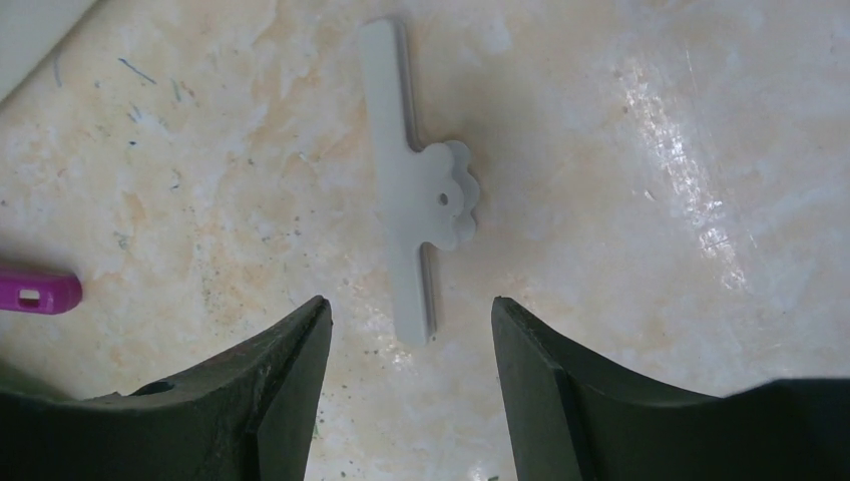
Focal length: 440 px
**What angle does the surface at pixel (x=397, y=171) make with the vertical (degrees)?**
68

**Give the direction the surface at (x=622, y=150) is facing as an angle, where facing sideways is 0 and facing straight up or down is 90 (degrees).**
90

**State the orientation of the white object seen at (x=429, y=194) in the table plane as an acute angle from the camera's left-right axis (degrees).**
84

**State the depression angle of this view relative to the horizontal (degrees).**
68

